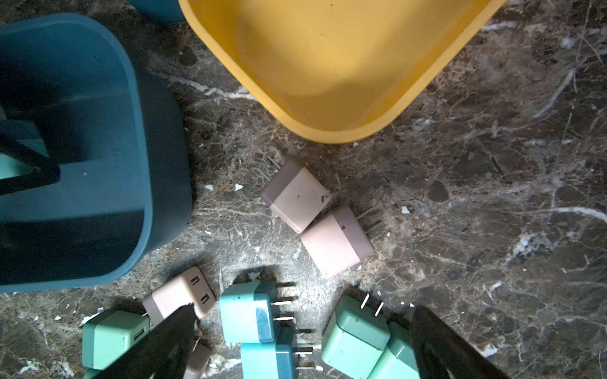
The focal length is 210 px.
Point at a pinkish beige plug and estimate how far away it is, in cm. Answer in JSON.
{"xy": [338, 245], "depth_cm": 16.4}
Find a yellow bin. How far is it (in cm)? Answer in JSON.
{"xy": [336, 62], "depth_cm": 18.1}
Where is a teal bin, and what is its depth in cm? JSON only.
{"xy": [81, 226], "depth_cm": 21.1}
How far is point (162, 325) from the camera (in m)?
0.077
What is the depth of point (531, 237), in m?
0.174
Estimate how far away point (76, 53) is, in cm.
15.7
